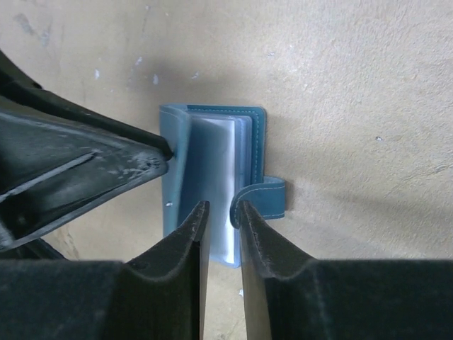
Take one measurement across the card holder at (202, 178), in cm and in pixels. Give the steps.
Real size ≈ 9.7 cm
Opposite edges: (221, 105), (225, 263)
Size in pixels = √((225 - 221)² + (263 - 105)²) = 158 px
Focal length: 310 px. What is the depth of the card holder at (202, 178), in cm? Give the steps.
Distance = focal length · real size / size in pixels = 310 · 9.7 / 158 = 19.0 cm
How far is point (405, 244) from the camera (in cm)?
14.9
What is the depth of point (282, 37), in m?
0.16
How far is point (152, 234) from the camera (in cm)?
26.4
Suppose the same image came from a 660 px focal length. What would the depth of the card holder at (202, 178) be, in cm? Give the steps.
Distance = focal length · real size / size in pixels = 660 · 9.7 / 158 = 40.5 cm
